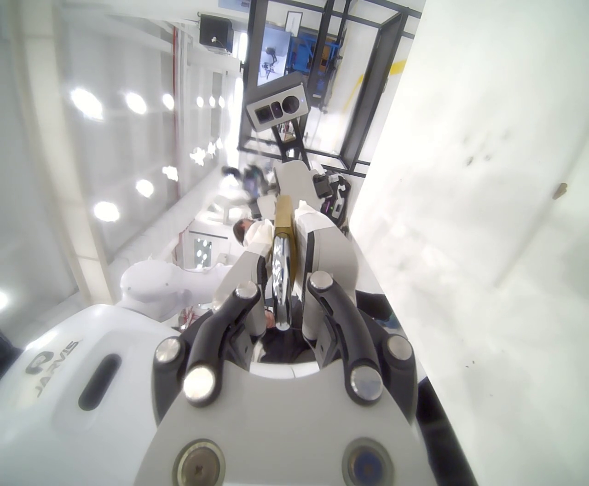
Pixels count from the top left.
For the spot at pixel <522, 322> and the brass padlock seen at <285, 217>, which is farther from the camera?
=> spot at pixel <522, 322>
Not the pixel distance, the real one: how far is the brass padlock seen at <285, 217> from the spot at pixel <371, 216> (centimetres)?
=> 43.2
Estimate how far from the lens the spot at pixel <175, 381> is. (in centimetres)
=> 6.3
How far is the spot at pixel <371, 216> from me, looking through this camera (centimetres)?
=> 51.9
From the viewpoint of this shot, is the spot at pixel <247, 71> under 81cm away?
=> No
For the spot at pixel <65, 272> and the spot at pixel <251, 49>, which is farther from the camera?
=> spot at pixel <65, 272>
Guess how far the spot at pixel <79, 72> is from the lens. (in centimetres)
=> 264.0
